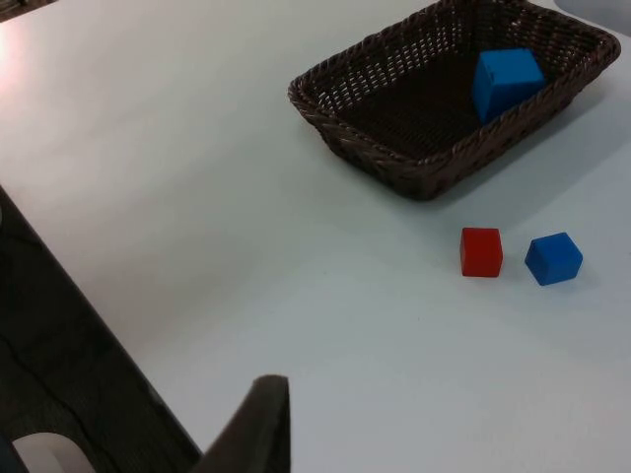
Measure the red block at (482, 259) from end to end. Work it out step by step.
Physical size ≈ 4.0 cm
Edge pixels: (482, 228), (482, 277)
Size in the image = 277 - 228 = 49 px
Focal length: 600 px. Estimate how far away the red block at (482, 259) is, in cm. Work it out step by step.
Distance = focal length × physical size / size in the image = 600 × 4.0 / 49 = 49.0 cm
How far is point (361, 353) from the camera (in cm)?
45.0
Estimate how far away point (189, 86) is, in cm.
69.9
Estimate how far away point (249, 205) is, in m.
0.563
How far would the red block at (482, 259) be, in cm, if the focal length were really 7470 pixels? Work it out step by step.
Distance = focal length × physical size / size in the image = 7470 × 4.0 / 49 = 609.8 cm
